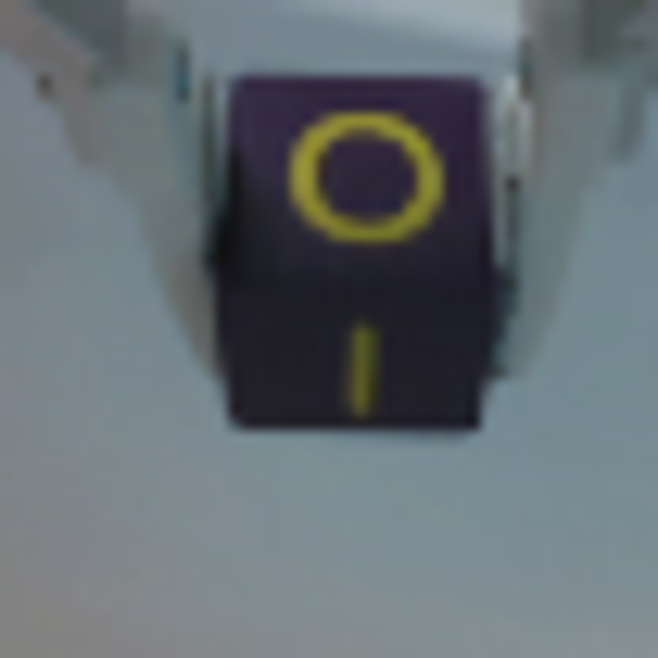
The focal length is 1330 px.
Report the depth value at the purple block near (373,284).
6.3 inches
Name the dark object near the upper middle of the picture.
A rocker power switch
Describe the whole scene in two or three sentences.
A dark, purplish-black rocker switch sits near the upper middle of a blurry view, with a yellow circle on its upper half and a short yellow line on its lower half. Around it is a plain bluish-gray surface, with blurry grayish shapes to the left and right of the switch.
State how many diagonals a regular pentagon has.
A regular pentagon has five diagonals.
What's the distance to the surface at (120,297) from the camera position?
11.0 inches
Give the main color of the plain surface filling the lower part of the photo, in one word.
Gray
